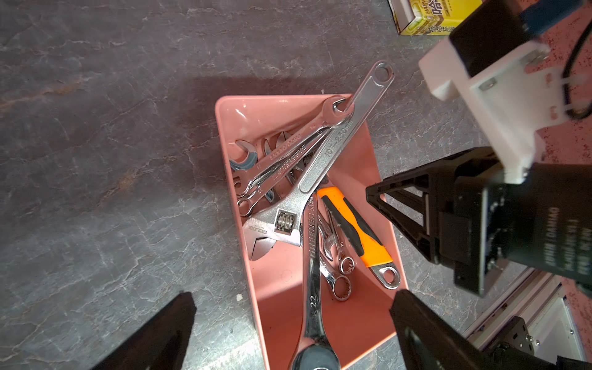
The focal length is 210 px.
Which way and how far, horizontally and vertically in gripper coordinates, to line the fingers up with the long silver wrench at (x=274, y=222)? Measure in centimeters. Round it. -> 2 to the left / 5 down
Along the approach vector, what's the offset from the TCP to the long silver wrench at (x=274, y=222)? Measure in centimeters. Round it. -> 12
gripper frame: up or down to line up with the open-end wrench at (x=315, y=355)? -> down
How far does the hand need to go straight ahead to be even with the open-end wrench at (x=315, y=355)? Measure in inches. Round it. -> 1
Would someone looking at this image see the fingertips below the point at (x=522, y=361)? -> no
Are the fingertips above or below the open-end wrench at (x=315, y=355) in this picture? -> above
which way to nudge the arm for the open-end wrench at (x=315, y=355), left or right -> right
